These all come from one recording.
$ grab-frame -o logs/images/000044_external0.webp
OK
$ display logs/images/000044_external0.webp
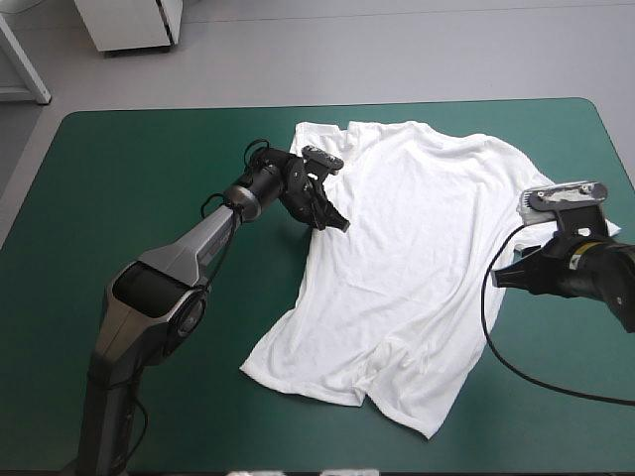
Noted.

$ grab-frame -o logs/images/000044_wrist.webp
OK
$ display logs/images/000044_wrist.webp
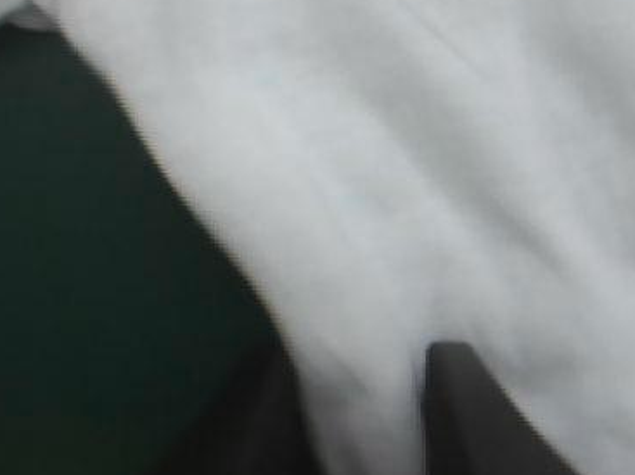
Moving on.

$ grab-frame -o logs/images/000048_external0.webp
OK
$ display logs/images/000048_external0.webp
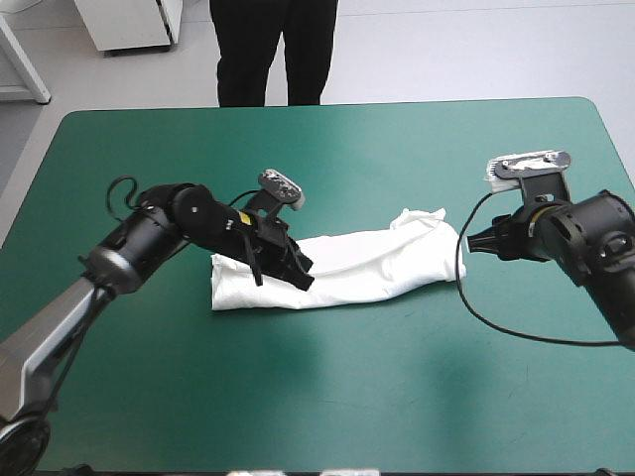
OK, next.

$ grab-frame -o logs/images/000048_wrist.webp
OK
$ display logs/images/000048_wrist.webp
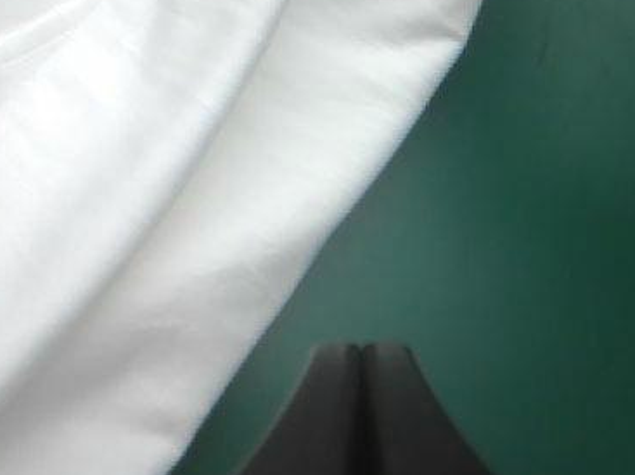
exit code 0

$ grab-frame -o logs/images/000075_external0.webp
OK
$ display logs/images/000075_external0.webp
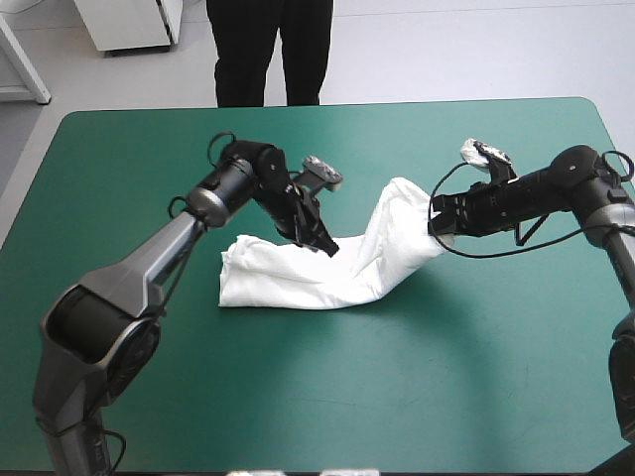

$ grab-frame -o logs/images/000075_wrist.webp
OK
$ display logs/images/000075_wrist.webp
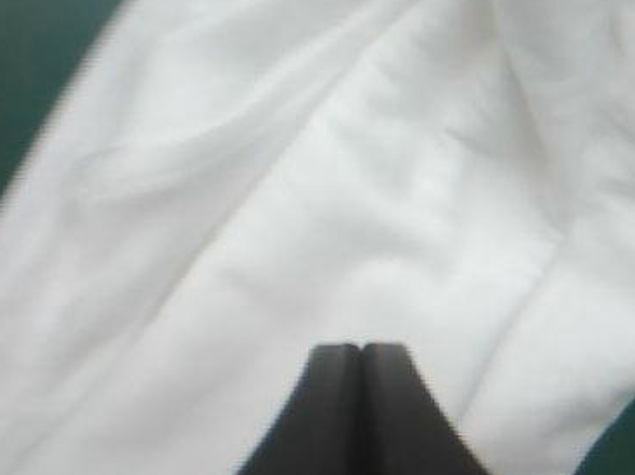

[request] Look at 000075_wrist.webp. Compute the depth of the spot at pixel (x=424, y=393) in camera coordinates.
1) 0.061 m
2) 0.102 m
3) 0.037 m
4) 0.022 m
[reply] 2) 0.102 m
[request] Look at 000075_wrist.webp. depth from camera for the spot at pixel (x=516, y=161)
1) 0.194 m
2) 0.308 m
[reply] 1) 0.194 m
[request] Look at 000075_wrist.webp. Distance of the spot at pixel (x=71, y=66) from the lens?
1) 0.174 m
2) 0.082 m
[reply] 1) 0.174 m
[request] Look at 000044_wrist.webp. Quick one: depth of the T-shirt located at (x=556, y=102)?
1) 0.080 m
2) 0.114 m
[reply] 2) 0.114 m
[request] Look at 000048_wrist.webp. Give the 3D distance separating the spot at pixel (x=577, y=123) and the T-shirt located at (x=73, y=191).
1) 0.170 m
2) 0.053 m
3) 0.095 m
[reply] 1) 0.170 m
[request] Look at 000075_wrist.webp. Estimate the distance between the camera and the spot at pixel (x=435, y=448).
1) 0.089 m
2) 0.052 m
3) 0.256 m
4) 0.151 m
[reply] 1) 0.089 m
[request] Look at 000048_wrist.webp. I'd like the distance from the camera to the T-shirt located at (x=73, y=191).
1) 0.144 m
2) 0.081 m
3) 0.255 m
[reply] 3) 0.255 m
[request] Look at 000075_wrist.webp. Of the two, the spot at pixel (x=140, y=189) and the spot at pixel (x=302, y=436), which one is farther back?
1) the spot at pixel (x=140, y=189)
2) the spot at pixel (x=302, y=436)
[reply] 1) the spot at pixel (x=140, y=189)
